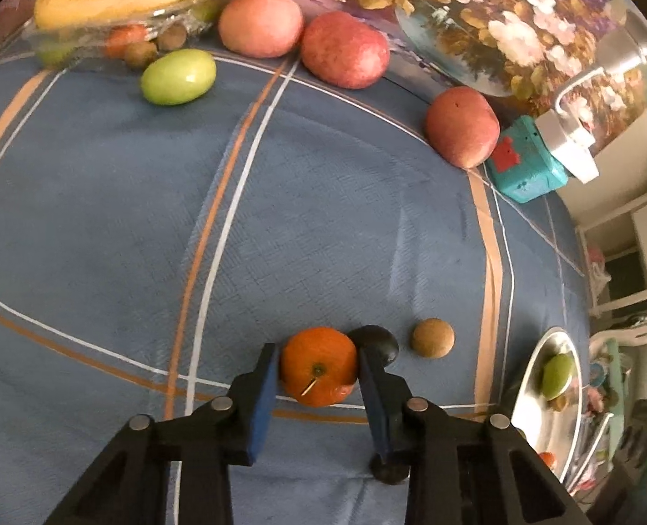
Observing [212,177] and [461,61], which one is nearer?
[212,177]

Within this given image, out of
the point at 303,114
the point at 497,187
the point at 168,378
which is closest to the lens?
the point at 168,378

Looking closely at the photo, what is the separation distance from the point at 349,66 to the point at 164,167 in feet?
0.520

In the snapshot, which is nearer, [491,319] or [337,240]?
[337,240]

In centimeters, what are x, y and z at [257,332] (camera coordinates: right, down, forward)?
(-3.1, 3.3, 12.7)

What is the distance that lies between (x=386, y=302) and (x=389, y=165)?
0.100m

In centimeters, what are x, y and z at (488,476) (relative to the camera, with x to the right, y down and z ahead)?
(4.5, 5.6, 4.8)

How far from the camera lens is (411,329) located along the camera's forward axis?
0.162 metres

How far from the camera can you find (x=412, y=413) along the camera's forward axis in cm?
7.1

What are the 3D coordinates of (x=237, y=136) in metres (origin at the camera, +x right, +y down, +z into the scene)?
(-0.052, -0.077, 0.152)

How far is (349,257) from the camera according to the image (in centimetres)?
15.8

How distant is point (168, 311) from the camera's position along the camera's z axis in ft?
0.371

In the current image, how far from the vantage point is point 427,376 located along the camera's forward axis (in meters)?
0.158

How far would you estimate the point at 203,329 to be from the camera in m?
0.118

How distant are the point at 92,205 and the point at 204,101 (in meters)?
0.098

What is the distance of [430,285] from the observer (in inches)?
6.91

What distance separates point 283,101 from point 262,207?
0.091 m

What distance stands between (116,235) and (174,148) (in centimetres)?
6.0

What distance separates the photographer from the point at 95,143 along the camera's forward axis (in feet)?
0.377

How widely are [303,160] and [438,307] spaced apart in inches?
5.08

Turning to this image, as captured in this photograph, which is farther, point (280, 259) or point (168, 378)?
point (280, 259)

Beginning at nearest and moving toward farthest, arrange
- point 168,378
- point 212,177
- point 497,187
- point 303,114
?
point 168,378 < point 212,177 < point 303,114 < point 497,187

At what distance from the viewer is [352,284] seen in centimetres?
15.4
